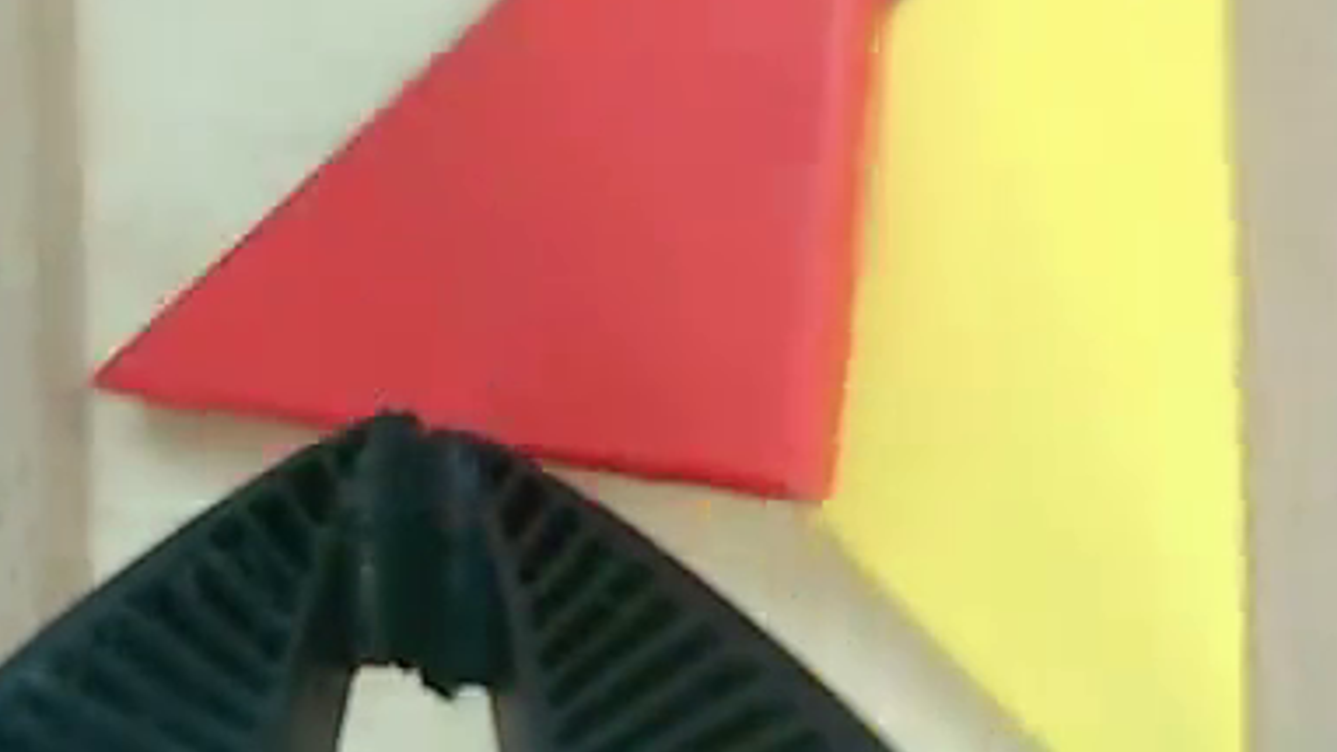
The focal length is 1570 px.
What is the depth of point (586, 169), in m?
0.132
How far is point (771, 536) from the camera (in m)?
0.136
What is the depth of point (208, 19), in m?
0.150
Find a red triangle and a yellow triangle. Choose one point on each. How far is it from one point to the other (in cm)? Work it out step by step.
Red triangle: at (596, 204), depth ≈ 13.2 cm
Yellow triangle: at (1048, 372), depth ≈ 12.8 cm
Difference in the image plane ≈ 3.9 cm
Depth difference = 13.2 − 12.8 = 0.4 cm
Straight-line distance = √(difference in the image plane² + depth difference²) = √(3.9² + 0.4²) = 3.9 cm
